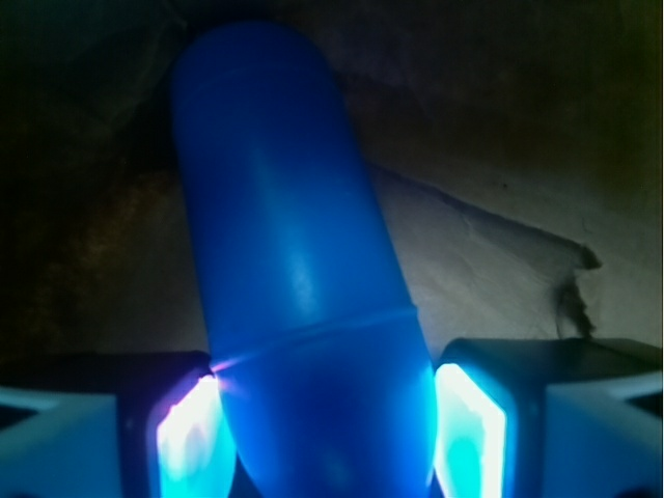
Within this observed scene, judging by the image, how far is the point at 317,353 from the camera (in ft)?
0.204

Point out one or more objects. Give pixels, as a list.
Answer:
- blue bottle (296, 292)
